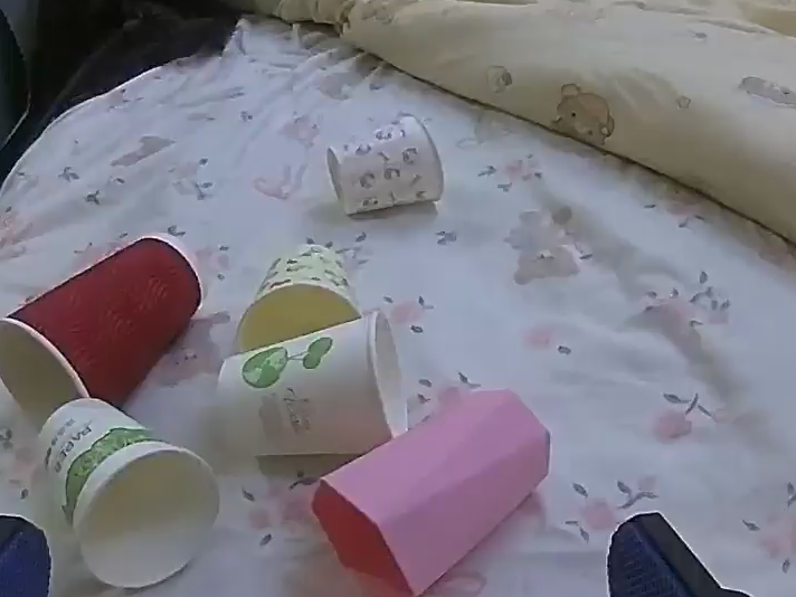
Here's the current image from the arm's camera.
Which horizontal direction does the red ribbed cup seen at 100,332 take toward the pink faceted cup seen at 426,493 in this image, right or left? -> right
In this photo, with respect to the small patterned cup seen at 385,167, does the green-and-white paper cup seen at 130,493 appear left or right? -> left
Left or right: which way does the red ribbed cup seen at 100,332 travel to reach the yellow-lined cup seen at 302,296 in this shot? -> right
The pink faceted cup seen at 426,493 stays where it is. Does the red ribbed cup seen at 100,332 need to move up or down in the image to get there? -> down
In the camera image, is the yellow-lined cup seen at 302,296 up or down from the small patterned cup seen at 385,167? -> down
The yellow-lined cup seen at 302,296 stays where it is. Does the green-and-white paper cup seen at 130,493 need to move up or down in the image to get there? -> up
